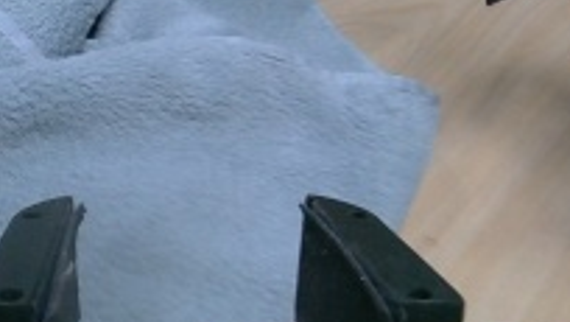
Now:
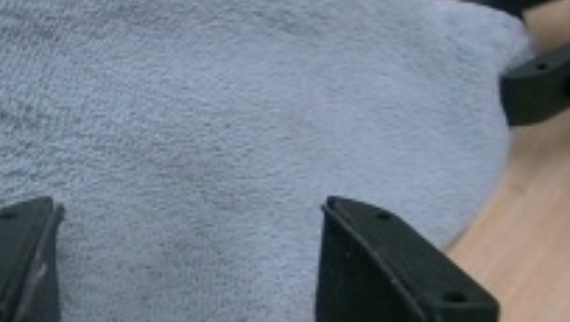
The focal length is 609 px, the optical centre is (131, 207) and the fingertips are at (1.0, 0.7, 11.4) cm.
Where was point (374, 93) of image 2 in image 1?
[278, 163]
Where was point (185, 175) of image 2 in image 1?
[93, 247]
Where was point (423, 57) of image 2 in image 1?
[324, 127]
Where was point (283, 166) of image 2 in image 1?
[184, 233]
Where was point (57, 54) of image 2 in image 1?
out of view
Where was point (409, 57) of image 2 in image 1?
[310, 128]
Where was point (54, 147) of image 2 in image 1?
out of view
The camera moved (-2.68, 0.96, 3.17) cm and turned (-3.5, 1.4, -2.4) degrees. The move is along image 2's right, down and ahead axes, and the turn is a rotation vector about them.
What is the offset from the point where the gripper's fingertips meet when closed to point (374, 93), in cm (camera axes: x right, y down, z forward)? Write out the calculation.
Same point in image 1: (278, 163)
Lens distortion: small
Corrected for the turn = (278, 163) rotated by (3.5, -1.4, 2.4) degrees = (266, 132)
Shift in x = 266 − 374 = -108 px
Pixels from centre = 266 − 131 = 135 px
Depth = (focal length × move right − pixels from centre × move ahead) / shift = (609 × (-2.68) − 135 × 3.17) / (-108) = (-1632.12 − 427.95) / (-108) = -2060.07 / (-108) = 19.1 cm
Right of the camera = (x − centre x) × depth / focal length = (374 − 131) × 19.1 / 609 = 7.6 cm
Down from the camera = (y − centre y) × depth / focal length = (93 − 207) × 19.1 / 609 = -3.6 cm
From the fingertips = (right, down, depth) − fingertips = (7.6, -3.6, 19.1) − (1.0, 0.7, 11.4) = (6.6, -4.3, 7.7) cm
Between the fingers? no
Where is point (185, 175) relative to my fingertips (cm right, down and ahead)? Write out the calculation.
Same point in image 1: (93, 247)
Lens distortion: small
Corrected for the turn = (93, 247) rotated by (3.5, -1.4, 2.4) degrees = (77, 208)
Shift in x = 77 − 185 = -108 px
Pixels from centre = 77 − 131 = -54 px
Depth = (focal length × move right − pixels from centre × move ahead) / shift = (609 × (-2.68) − (-54) × 3.17) / (-108) = (-1632.12 − (-171.18)) / (-108) = -1460.94 / (-108) = 13.5 cm
Right of the camera = (x − centre x) × depth / focal length = (185 − 131) × 13.5 / 609 = 1.2 cm
Down from the camera = (y − centre y) × depth / focal length = (175 − 207) × 13.5 / 609 = -0.7 cm
From the fingertips = (right, down, depth) − fingertips = (1.2, -0.7, 13.5) − (1.0, 0.7, 11.4) = (0.2, -1.4, 2.1) cm
Between the fingers? no
